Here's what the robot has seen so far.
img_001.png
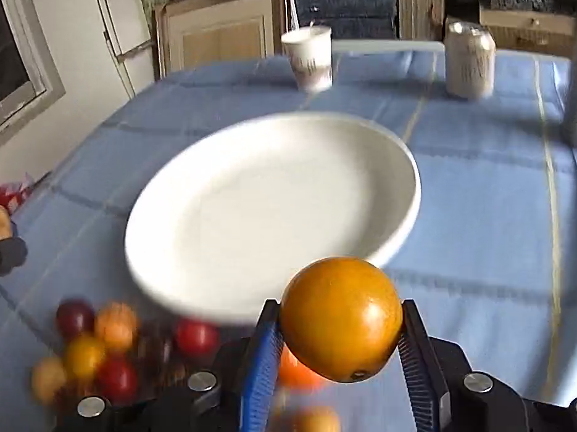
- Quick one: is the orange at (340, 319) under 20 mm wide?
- No.
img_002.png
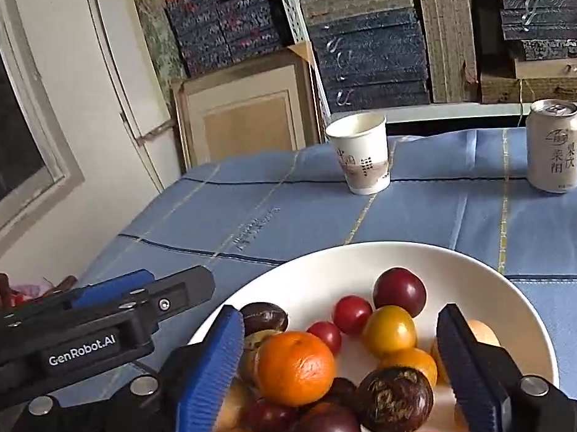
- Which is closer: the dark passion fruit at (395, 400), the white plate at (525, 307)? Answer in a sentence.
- Depth-wise, of the dark passion fruit at (395, 400) and the white plate at (525, 307), the nearer is the dark passion fruit.
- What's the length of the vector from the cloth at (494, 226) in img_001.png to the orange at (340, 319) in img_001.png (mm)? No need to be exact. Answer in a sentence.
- Between the cloth at (494, 226) in img_001.png and the orange at (340, 319) in img_001.png, the distance is 230 mm.
